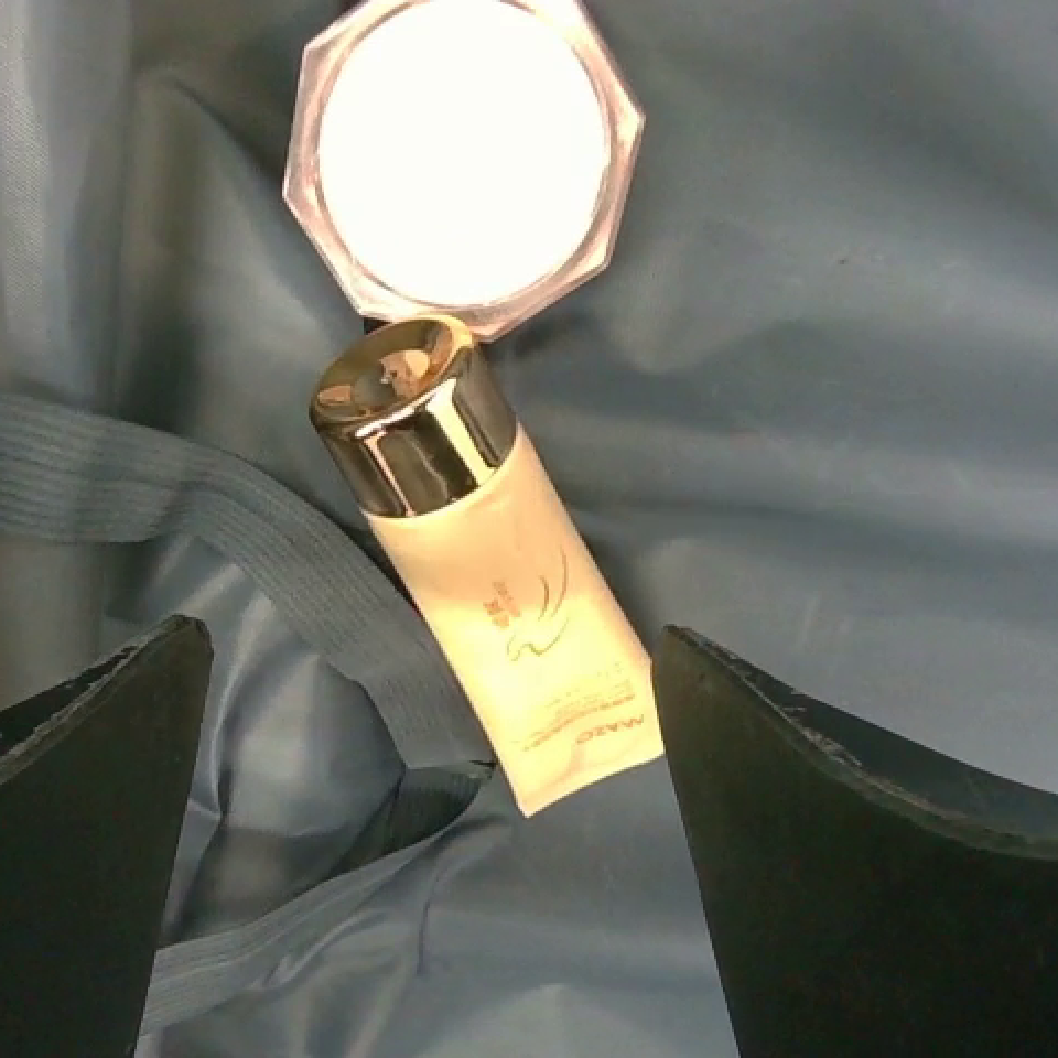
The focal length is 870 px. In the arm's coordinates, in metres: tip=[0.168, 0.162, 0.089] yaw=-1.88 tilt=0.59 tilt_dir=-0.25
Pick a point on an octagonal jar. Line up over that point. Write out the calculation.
Octagonal jar: at (463, 150)
Spot straight below the gripper: (434, 604)
Error right in the image ≈ 0.006 m
Error up in the image ≈ 0.084 m
Image right, in the arm's axes = (cos(yaw), sin(yaw)) = (cos(-1.88), sin(-1.88)) = (-0.304, -0.953)
Image up, in the arm's axes = (-sin(yaw), cos(yaw)) = (0.953, -0.304)
Move = error right × image right + error up × image up = 0.006 × (-0.304, -0.953) + 0.084 × (0.953, -0.304) = (0.078, -0.031) m
Goal = tip + move = (0.168, 0.162) + (0.078, -0.031) = (0.246, 0.131) m
Distance to move = √(0.078² + (-0.031)²) = 0.084 m
Already lined up (within 0.02 m)? 0.084 ≥ 0.02, so no
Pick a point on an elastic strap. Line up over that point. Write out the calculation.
Elastic strap: at (146, 497)
Spot straight below the gripper: (434, 604)
Error right in the image ≈ -0.050 m
Error up in the image ≈ 0.025 m
Image right, in the arm's axes = (cos(yaw), sin(yaw)) = (cos(-1.88), sin(-1.88)) = (-0.304, -0.953)
Image up, in the arm's axes = (-sin(yaw), cos(yaw)) = (0.953, -0.304)
Move = error right × image right + error up × image up = -0.050 × (-0.304, -0.953) + 0.025 × (0.953, -0.304) = (0.039, 0.040) m
Goal = tip + move = (0.168, 0.162) + (0.039, 0.040) = (0.207, 0.202) m
Distance to move = √(0.039² + 0.040²) = 0.056 m
Already lined up (within 0.02 m)? 0.056 ≥ 0.02, so no
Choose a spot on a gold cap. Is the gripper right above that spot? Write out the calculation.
Gold cap: at (435, 446)
Spot straight below the gripper: (434, 604)
Error right in the image ≈ 0.001 m
Error up in the image ≈ 0.033 m
Image right, in the arm's axes = (cos(yaw), sin(yaw)) = (cos(-1.88), sin(-1.88)) = (-0.304, -0.953)
Image up, in the arm's axes = (-sin(yaw), cos(yaw)) = (0.953, -0.304)
Move = error right × image right + error up × image up = 0.001 × (-0.304, -0.953) + 0.033 × (0.953, -0.304) = (0.031, -0.011) m
Goal = tip + move = (0.168, 0.162) + (0.031, -0.011) = (0.199, 0.151) m
Distance to move = √(0.031² + (-0.011)²) = 0.033 m
Lined up (within 0.02 m)? 0.033 ≥ 0.02, so no
